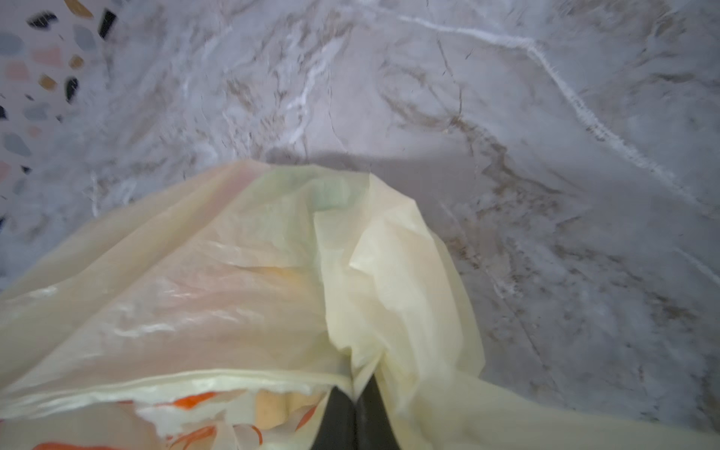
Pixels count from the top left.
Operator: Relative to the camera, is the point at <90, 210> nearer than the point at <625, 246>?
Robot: nope
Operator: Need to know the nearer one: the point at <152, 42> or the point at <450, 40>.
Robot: the point at <450, 40>
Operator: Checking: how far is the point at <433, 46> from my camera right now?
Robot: 27.2 cm
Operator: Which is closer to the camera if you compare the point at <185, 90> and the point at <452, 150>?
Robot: the point at <452, 150>
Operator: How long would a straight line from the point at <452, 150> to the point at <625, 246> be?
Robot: 14.3 cm
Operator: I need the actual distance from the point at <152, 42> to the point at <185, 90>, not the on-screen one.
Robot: 14.9 cm
